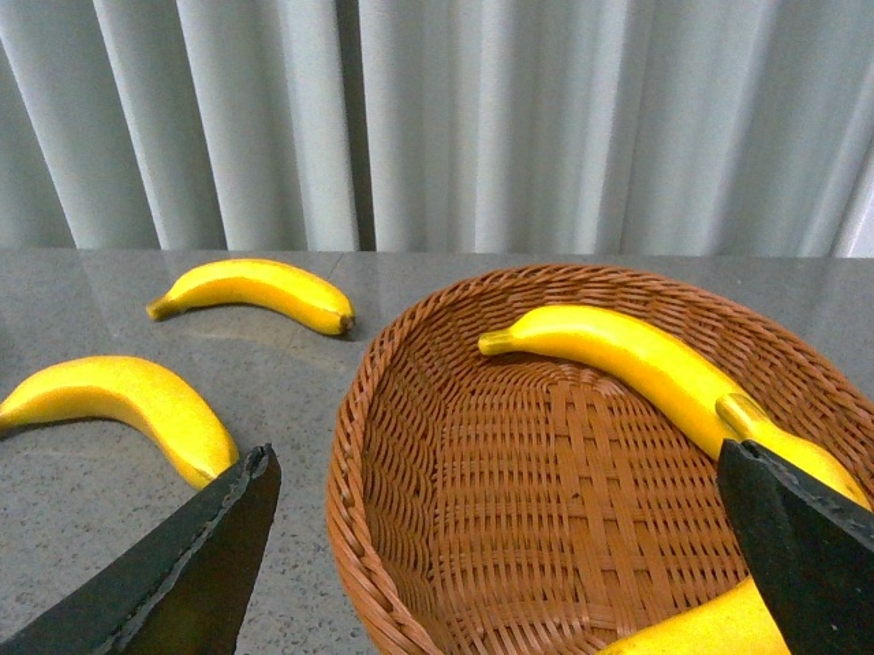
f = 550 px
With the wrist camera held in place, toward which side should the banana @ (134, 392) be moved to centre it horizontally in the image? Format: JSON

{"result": "right"}

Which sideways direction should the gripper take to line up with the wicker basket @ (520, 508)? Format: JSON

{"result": "right"}

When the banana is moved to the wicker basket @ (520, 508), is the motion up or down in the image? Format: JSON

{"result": "down"}

